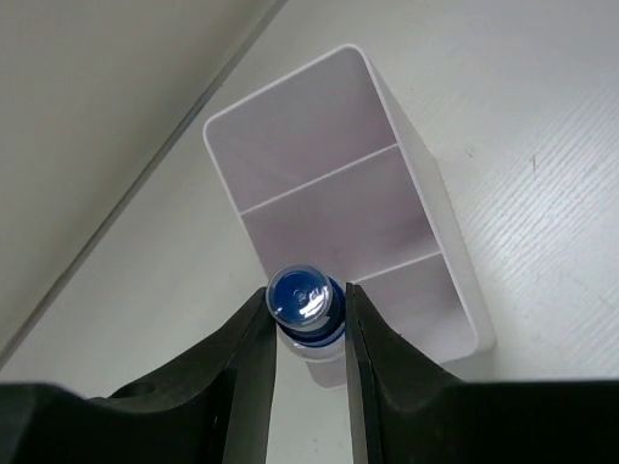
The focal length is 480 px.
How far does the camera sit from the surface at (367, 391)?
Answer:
2.9 inches.
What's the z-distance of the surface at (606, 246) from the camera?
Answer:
10.7 inches.
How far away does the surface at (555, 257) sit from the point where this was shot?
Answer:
11.1 inches.
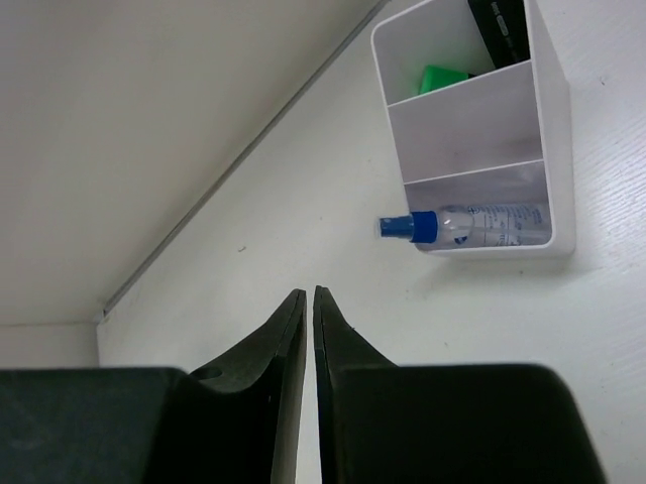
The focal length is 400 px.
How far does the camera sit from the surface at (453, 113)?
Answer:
10.7 inches.
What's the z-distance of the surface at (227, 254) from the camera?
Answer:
22.4 inches.
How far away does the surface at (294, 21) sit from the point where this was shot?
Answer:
17.9 inches.
